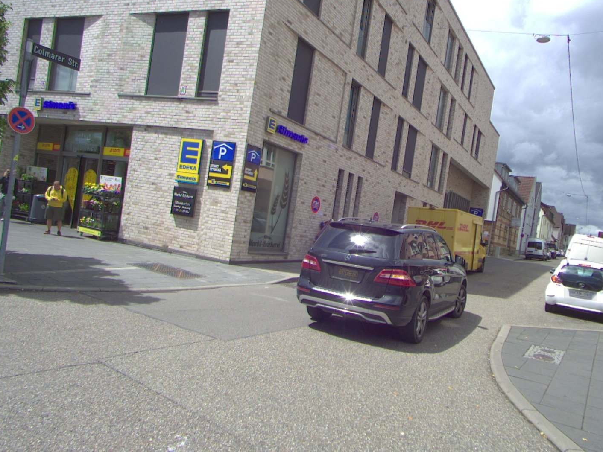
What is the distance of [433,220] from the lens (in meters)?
16.4

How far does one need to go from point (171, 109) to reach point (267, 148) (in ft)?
9.86

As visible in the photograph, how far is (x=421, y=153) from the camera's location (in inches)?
888

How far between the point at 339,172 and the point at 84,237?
8.81 m

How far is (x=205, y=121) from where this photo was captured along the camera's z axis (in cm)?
1254

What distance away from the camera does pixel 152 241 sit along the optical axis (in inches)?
522

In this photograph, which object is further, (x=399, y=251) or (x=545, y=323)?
(x=545, y=323)

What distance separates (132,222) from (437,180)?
18.1 meters

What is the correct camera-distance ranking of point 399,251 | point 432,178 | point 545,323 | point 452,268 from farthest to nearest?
point 432,178 > point 545,323 > point 452,268 > point 399,251

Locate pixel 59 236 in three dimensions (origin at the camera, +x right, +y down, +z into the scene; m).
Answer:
(-7.24, 0.31, 13.39)

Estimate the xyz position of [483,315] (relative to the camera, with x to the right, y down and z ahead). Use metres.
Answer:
(4.17, 1.97, 9.25)

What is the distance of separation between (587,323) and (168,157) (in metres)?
12.3

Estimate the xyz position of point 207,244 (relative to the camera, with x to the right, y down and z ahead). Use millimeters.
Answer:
(-2632, 505, 12279)

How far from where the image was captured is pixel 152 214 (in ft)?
43.7

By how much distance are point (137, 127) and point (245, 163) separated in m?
4.19

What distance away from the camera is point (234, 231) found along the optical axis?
11.9 meters

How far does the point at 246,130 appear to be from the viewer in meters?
11.9

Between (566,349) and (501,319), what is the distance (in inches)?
99.4

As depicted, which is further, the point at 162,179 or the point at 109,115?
the point at 109,115

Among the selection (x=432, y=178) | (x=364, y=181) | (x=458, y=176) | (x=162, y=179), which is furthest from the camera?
(x=458, y=176)

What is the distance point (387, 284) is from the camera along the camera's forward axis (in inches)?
223

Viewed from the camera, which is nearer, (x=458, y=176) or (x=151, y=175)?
(x=151, y=175)

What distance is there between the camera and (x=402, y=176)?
816 inches
